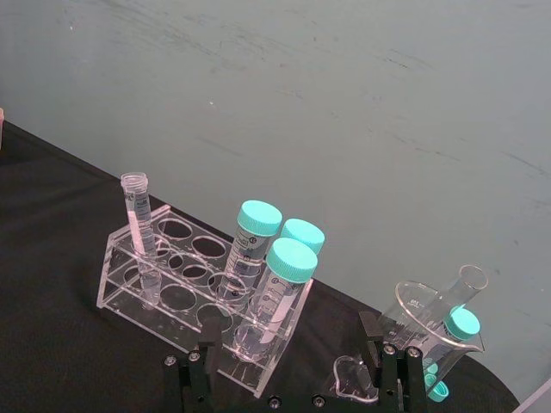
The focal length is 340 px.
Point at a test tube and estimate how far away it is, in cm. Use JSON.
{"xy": [291, 261], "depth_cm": 22.3}
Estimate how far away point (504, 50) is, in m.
0.572
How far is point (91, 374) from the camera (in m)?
0.239
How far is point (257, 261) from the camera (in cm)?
27.7
